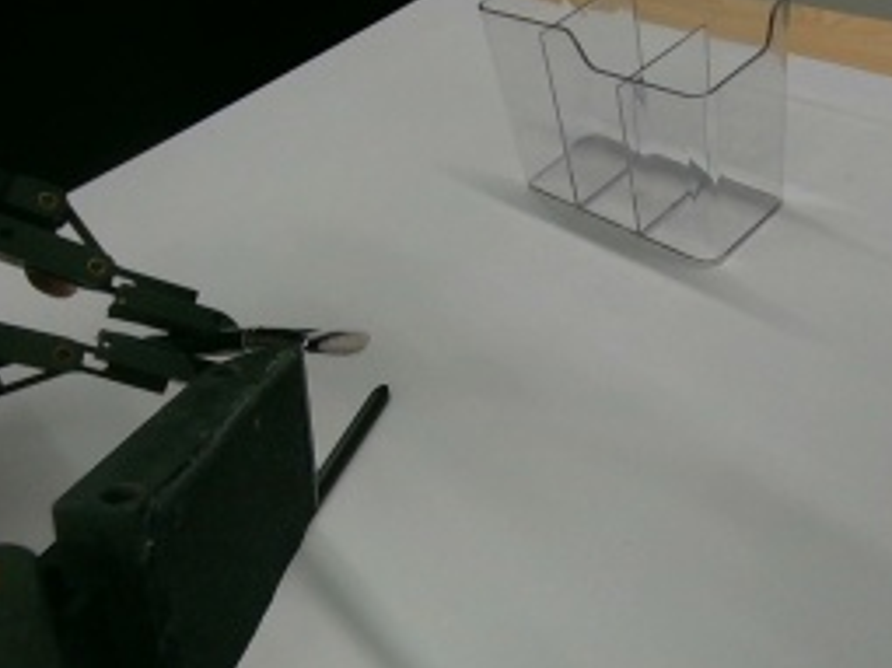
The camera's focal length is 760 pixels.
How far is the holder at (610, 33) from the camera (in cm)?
35.3
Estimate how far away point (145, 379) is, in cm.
22.7
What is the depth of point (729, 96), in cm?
28.8
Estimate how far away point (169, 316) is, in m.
0.229
